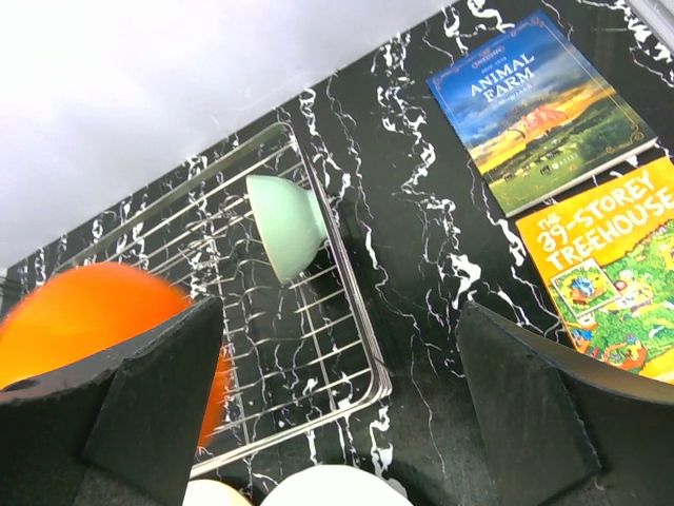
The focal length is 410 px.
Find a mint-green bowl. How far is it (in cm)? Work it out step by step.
Pixel: (286, 222)
Edges: (275, 177), (305, 270)
Size in pixels = √((305 - 275)² + (270 - 177)²) = 98 px
Real size ≈ 9.8 cm
Distance = focal length · real size / size in pixels = 410 · 9.8 / 98 = 41.0 cm
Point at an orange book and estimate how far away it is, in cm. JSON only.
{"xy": [611, 285], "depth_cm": 33.7}
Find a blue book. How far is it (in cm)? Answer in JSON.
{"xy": [538, 105], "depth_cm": 43.0}
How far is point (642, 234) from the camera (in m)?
0.338
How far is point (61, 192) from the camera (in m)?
0.688
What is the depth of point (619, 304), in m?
0.331
